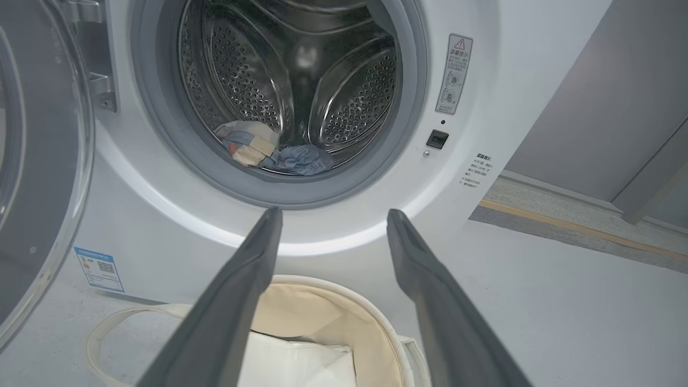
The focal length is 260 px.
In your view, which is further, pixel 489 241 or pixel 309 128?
pixel 489 241

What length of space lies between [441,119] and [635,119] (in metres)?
1.571

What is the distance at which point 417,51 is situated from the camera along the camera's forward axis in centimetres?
27.0

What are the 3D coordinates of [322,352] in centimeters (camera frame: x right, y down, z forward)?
(-3.8, 30.0, 46.5)

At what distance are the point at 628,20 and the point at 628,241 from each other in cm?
96.7

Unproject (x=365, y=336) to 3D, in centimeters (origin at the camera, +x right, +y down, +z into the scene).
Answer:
(3.7, 25.5, 43.7)

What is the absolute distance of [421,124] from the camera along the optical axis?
0.320 metres

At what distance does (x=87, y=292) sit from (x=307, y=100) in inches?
24.22

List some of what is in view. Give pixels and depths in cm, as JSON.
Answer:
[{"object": "small blue label", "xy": [99, 269], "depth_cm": 45.1}, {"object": "steel drum", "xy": [307, 86], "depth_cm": 60.2}]

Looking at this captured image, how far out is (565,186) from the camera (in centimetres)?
142.5

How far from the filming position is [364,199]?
0.385 m

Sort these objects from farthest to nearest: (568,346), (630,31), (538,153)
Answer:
(538,153) → (630,31) → (568,346)

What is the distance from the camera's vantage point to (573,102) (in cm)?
117.9

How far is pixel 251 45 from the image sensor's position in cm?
55.5

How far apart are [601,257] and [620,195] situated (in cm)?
51.6

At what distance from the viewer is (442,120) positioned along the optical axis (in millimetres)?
316

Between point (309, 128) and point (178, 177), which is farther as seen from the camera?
point (309, 128)

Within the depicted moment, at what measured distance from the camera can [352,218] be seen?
40.3 centimetres
